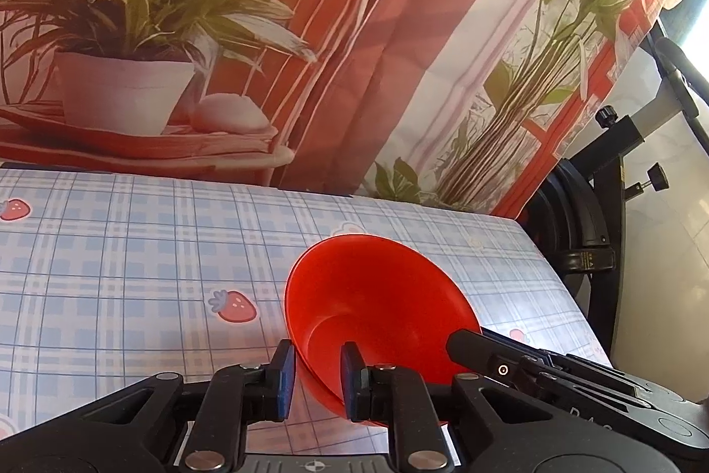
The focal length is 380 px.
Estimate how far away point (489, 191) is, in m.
0.61
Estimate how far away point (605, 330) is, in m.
0.60
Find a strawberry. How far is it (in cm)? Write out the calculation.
Location: (231, 306)
Opposite edges: (210, 306), (255, 306)
Span in pixels = 255 - 210 = 45 px
Physical span ≈ 2.9 cm
Depth = focal length · physical span / span in pixels = 380 · 2.9 / 45 = 24.5 cm
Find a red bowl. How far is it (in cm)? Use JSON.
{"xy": [366, 290], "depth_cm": 21.0}
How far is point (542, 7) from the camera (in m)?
0.34
